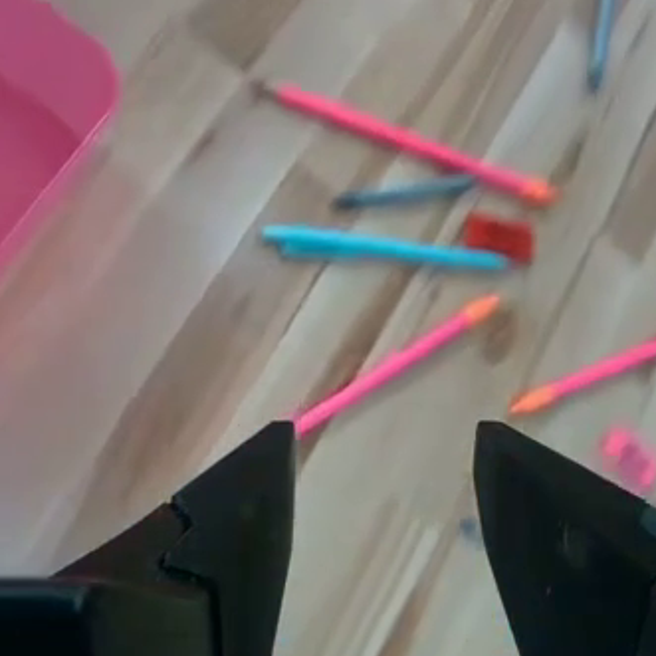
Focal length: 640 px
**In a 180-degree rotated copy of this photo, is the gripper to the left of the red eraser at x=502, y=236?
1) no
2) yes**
1

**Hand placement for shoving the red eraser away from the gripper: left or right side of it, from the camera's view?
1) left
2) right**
1

